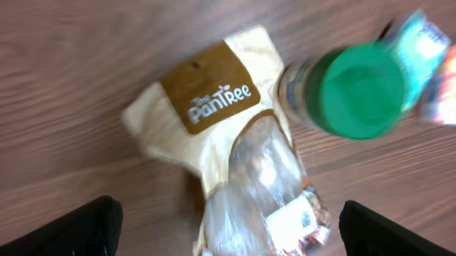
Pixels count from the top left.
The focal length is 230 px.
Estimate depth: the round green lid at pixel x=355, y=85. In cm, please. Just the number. 15.1
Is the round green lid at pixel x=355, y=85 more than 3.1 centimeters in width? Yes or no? Yes.
